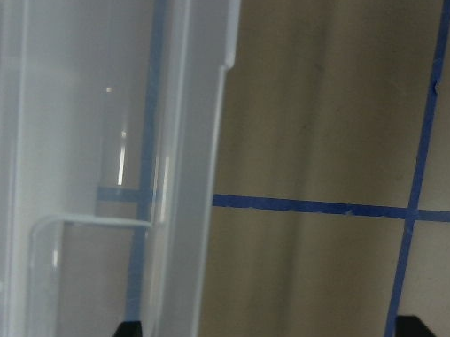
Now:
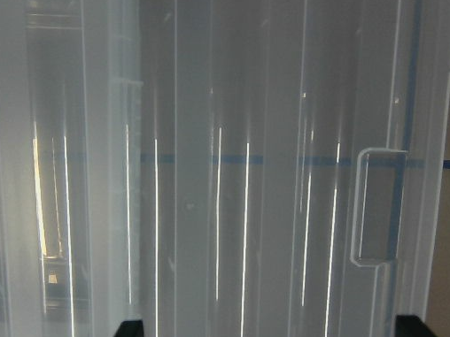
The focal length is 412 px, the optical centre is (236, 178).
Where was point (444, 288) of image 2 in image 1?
out of view
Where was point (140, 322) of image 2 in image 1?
on the gripper
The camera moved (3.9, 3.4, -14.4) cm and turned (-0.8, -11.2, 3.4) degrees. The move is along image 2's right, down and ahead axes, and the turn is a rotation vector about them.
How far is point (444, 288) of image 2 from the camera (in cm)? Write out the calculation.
In image 1: out of view, so can't triangulate
Depth by eye ≈ 50.6 cm
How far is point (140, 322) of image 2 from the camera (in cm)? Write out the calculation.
In image 1: it moves with the camera, so can't triangulate
Depth by eye ≈ 14.6 cm
